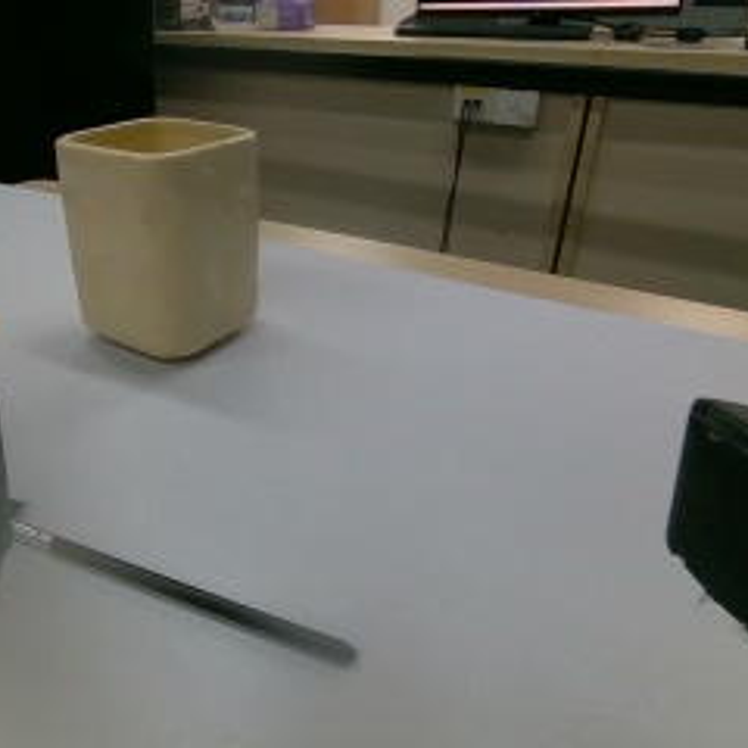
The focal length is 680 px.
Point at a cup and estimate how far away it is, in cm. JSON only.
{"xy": [154, 172], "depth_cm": 30.7}
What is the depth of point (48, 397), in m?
0.338
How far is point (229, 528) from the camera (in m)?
0.256
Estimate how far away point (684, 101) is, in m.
0.945
